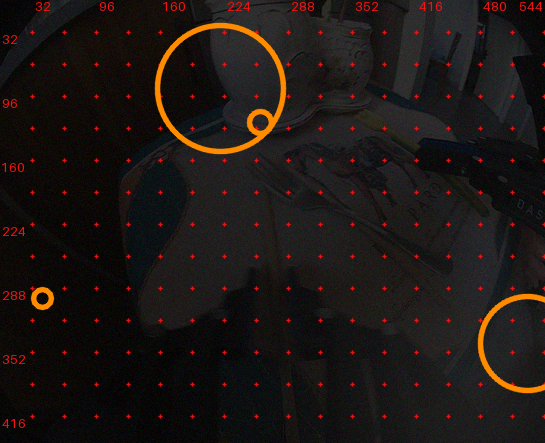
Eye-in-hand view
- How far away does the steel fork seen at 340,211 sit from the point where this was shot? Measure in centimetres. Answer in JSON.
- {"value_cm": 15.2}
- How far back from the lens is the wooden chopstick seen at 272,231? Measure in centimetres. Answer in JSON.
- {"value_cm": 14.8}
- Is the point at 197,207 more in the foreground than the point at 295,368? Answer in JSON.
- {"value": false}
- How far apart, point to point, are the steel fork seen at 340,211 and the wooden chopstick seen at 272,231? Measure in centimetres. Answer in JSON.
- {"value_cm": 5.4}
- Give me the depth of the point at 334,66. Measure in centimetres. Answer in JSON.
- {"value_cm": 15.1}
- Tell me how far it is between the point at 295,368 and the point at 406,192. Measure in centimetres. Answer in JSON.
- {"value_cm": 16.3}
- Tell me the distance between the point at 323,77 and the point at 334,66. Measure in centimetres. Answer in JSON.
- {"value_cm": 1.6}
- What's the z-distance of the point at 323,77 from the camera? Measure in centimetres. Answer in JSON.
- {"value_cm": 16.0}
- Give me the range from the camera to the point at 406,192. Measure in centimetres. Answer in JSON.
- {"value_cm": 15.6}
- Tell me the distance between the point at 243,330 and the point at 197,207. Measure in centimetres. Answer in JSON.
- {"value_cm": 11.7}
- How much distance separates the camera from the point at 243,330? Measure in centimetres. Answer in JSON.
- {"value_cm": 7.2}
